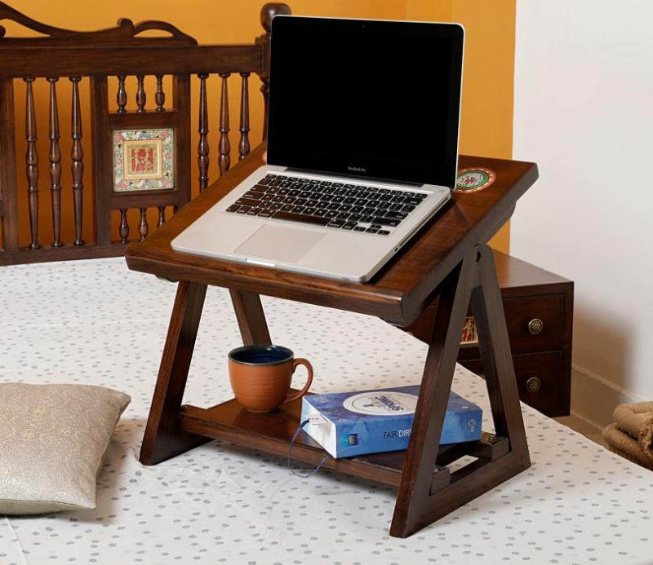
The laptop is how far from the camera?
Options: 3.49 m | 2.38 m
2.38 m
Camera-to-wooden laptop table range?
Options: 3.36 m | 0.83 m | 1.32 m | 2.11 m
2.11 m
What is the depth value of the silver laptop keyboard?
Options: 3.36 m | 2.34 m
2.34 m
Give the depth of the ceramic mug relative to the camera.
Options: 2.37 m | 5.02 m
2.37 m
distance from camera to the tilted tabletop?
Options: 4.16 m | 2.12 m | 16.01 m | 8.16 m
2.12 m
